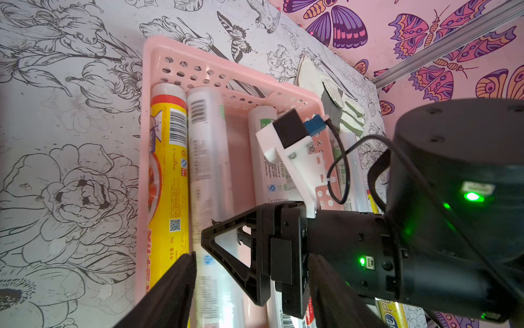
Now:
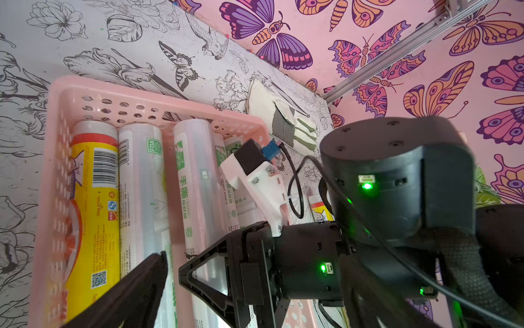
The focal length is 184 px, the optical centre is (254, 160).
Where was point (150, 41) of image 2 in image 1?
[209, 12]
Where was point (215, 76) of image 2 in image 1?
[266, 50]
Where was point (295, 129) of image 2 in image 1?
[343, 112]
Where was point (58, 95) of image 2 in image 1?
[150, 53]
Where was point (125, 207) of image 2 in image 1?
[192, 165]
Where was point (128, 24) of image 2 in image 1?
out of view
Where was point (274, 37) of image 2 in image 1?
[329, 10]
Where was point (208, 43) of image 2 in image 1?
[261, 16]
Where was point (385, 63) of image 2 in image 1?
[458, 42]
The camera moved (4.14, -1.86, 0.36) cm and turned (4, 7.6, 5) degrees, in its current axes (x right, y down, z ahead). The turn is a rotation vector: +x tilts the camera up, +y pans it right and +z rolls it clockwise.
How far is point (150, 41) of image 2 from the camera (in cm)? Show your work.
In image 1: (209, 12)
Lens distortion: small, but non-square pixels can throw off triangulation
Depth by eye ≈ 32.5 cm
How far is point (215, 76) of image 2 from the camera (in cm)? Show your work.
In image 1: (266, 50)
Lens distortion: small, but non-square pixels can throw off triangulation
Depth by eye ≈ 39.8 cm
